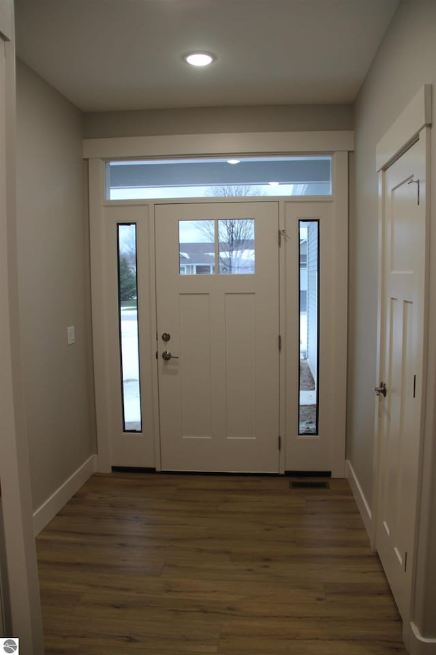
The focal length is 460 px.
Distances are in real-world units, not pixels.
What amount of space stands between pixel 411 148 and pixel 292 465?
241 cm

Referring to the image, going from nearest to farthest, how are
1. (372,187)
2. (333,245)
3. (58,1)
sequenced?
(58,1)
(372,187)
(333,245)

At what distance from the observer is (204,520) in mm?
2818

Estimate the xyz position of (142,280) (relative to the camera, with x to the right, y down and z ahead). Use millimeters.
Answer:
(-563, -349, 3426)

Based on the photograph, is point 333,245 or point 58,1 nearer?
point 58,1

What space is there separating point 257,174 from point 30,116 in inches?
61.0

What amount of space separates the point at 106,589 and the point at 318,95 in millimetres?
3155

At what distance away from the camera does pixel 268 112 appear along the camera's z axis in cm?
321

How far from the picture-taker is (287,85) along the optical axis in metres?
2.87

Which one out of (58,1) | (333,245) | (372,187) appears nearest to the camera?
(58,1)

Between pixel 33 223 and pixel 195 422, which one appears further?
pixel 195 422

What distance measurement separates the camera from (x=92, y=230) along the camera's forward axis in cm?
338

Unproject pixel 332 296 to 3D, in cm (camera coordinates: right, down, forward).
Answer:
(83, -22, 330)

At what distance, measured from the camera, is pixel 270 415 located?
3.42 meters

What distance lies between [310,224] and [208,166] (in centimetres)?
87

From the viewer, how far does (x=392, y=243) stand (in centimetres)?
212

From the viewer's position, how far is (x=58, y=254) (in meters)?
2.95

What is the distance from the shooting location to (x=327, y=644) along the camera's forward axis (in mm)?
1841

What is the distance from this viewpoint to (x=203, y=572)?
232 centimetres

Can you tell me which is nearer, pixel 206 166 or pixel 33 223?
pixel 33 223

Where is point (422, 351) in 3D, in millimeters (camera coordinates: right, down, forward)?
(735, 87, 1645)

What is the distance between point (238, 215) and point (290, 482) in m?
1.97

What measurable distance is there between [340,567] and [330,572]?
0.08 m
